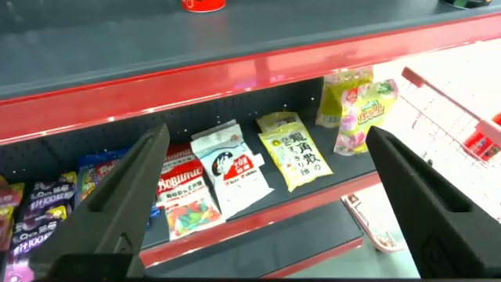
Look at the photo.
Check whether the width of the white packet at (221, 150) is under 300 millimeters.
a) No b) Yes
b)
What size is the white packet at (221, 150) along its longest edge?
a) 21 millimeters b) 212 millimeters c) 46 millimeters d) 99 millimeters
b)
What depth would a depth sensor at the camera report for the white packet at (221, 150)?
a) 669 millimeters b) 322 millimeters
a)
